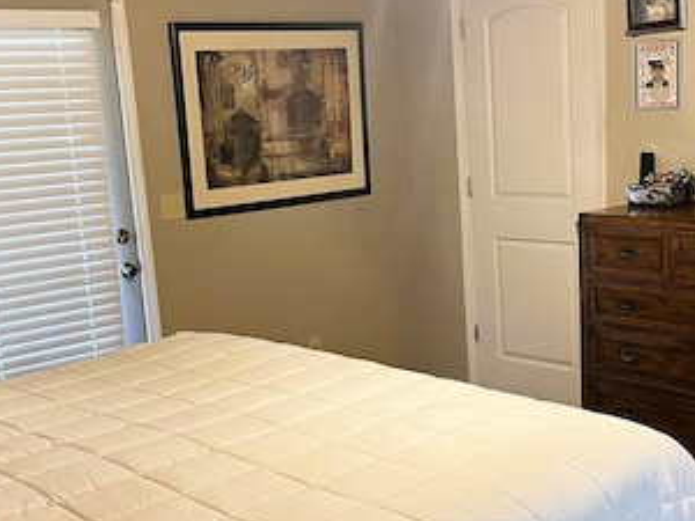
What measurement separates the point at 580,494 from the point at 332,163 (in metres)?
3.30

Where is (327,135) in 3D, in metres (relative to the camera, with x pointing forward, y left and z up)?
(5.13, 0.09, 0.60)

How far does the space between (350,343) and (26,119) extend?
1.97m

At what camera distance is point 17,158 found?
410cm

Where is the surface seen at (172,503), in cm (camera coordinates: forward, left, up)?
(210, 35, -49)

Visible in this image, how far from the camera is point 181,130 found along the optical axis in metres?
4.64

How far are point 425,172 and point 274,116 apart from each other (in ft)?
2.99

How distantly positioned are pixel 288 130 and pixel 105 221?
104 centimetres

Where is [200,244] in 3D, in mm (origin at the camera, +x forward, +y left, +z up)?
(4711, 646, 68)

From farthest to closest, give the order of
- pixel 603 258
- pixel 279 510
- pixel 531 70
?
pixel 531 70 → pixel 603 258 → pixel 279 510

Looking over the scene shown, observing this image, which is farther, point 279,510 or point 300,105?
point 300,105

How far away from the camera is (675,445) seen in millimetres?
2330

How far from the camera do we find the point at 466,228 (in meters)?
5.29

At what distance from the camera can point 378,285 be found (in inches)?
213

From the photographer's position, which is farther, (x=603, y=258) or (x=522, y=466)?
(x=603, y=258)

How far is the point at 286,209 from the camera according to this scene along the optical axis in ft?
16.4

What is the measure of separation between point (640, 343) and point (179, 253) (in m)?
2.00

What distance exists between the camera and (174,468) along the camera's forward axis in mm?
2304

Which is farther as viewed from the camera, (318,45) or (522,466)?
(318,45)

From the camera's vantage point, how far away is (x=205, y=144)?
4.72 meters

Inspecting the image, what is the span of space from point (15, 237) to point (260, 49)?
145 centimetres

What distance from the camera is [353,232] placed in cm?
528

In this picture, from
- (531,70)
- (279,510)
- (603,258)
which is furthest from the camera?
(531,70)
